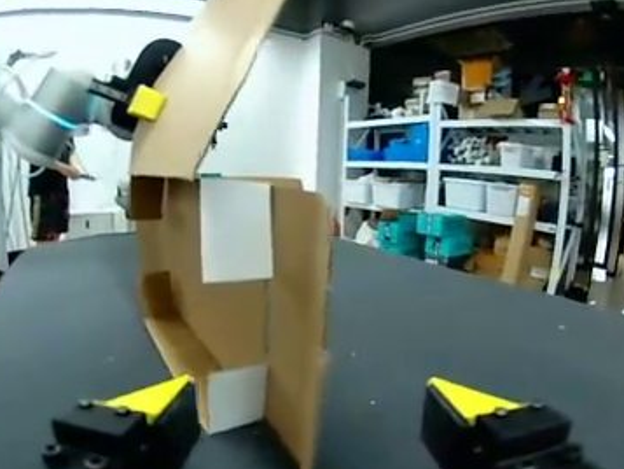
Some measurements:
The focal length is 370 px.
Who's closer to the camera, pixel x=371, y=102 or pixel x=131, y=32?
A. pixel x=371, y=102 B. pixel x=131, y=32
B

What's the depth to pixel x=327, y=464?
A. 1.20 m B. 0.62 m C. 0.16 m D. 0.32 m
C

At what distance from the camera does pixel x=69, y=403 appear?
A. 0.03 m B. 0.10 m C. 0.05 m D. 0.18 m
D

Pick the farther one: pixel x=210, y=415 or pixel x=296, y=175.
A. pixel x=210, y=415 B. pixel x=296, y=175
B

Under 2 m from the camera, pixel x=362, y=60?
A. Yes B. No
B

